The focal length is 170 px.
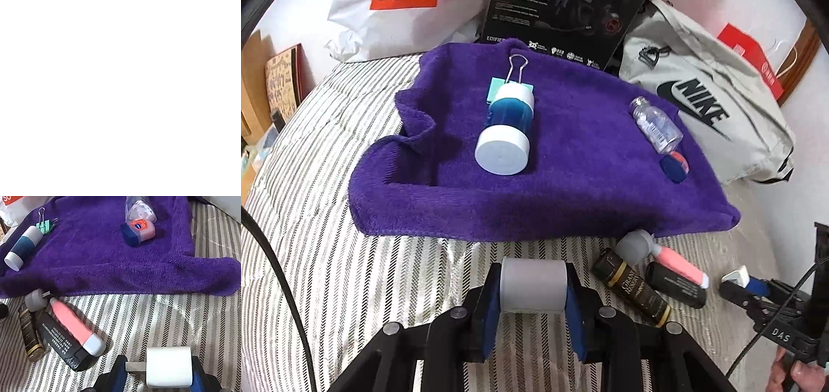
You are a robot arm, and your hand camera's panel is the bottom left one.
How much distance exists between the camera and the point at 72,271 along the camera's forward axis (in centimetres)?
14.8

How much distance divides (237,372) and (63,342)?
147mm

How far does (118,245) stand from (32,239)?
15.9 centimetres

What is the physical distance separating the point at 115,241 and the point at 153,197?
0.111 metres

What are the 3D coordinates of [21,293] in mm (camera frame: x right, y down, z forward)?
(-135, -5, 205)

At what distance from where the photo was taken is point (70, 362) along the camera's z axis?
131mm

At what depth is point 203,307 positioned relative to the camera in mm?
132

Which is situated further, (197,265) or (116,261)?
(116,261)

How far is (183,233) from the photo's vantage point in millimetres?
140

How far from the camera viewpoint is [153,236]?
0.609 ft

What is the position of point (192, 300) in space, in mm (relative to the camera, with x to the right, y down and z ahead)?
(62, 4, 138)

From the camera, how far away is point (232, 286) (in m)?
0.119

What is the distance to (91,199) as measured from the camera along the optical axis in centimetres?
28.0

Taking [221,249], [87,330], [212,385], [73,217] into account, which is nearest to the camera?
[212,385]

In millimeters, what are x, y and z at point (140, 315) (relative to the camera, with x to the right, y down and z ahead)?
(17, 19, 147)

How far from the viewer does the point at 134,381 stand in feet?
0.382

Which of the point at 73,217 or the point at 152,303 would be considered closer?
the point at 152,303

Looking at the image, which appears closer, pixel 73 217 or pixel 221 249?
pixel 221 249

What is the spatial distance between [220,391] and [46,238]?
1.033ft

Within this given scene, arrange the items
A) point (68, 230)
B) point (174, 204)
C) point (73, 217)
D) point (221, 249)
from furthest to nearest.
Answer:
point (73, 217) → point (68, 230) → point (174, 204) → point (221, 249)

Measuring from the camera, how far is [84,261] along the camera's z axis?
20.2 centimetres

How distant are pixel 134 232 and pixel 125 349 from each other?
12.1cm

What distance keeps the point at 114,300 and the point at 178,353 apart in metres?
0.084
